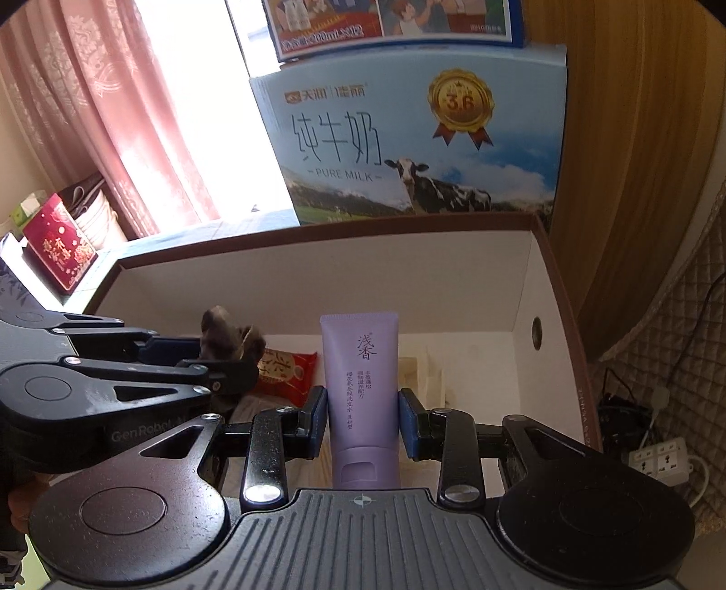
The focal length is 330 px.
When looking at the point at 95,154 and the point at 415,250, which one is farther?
the point at 95,154

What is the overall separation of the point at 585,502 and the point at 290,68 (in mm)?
327

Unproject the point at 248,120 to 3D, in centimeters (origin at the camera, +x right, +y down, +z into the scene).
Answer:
(-50.2, -86.1, 126.6)

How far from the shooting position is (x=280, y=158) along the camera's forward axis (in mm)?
322

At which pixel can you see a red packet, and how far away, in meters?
[284,375], 0.255 meters

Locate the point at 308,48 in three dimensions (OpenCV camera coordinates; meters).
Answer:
(-0.048, -0.241, 0.236)

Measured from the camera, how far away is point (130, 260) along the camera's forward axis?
25.4 centimetres

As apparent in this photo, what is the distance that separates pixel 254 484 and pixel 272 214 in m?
0.446

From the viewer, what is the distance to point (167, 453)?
72 mm

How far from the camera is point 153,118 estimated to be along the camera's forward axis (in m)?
1.014

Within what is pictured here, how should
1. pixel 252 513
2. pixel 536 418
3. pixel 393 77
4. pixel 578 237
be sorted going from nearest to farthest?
pixel 252 513
pixel 536 418
pixel 393 77
pixel 578 237

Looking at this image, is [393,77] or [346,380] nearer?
[346,380]

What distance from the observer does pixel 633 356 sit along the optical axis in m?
0.510

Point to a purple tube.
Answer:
(361, 386)

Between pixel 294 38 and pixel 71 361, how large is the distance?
0.309 meters

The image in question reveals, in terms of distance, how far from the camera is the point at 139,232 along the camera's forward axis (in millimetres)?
1402

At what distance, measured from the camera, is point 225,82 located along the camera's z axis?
1.099 meters

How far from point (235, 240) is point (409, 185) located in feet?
0.488

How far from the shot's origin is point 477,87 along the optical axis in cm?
17.7
